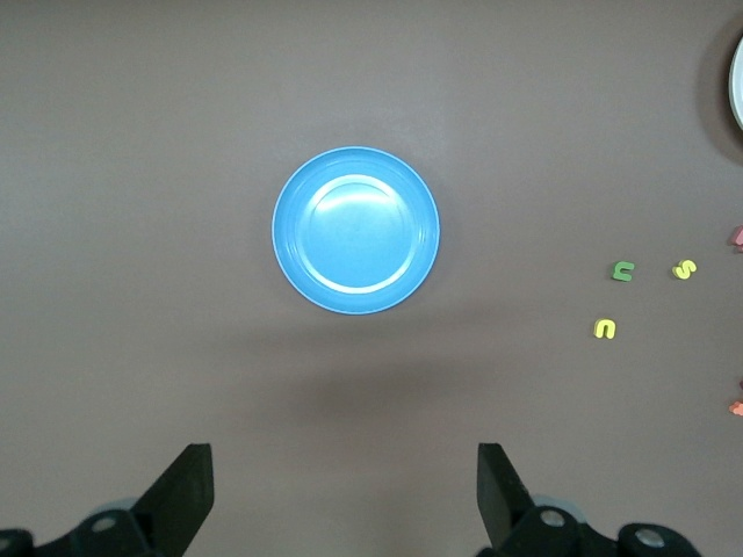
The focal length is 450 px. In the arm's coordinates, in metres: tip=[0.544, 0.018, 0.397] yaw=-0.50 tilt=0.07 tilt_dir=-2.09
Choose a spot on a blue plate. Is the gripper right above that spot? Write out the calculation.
Blue plate: at (356, 231)
Spot straight below the gripper: (367, 283)
Gap right in the image: about -0.011 m
Gap up in the image: about 0.064 m
Image right, in the arm's axes = (cos(yaw), sin(yaw)) = (cos(-0.50), sin(-0.50)) = (0.878, -0.479)
Image up, in the arm's axes = (-sin(yaw), cos(yaw)) = (0.479, 0.878)
Move = gap right * image right + gap up * image up = -0.011 * (0.878, -0.479) + 0.064 * (0.479, 0.878) = (0.021, 0.061) m
Target = tip + move = (0.544, 0.018) + (0.021, 0.061) = (0.565, 0.079) m
Distance to move = sqrt(0.021^2 + 0.061^2) = 0.065 m
Lined up (within 0.02 m)? 0.065 >= 0.02, so no
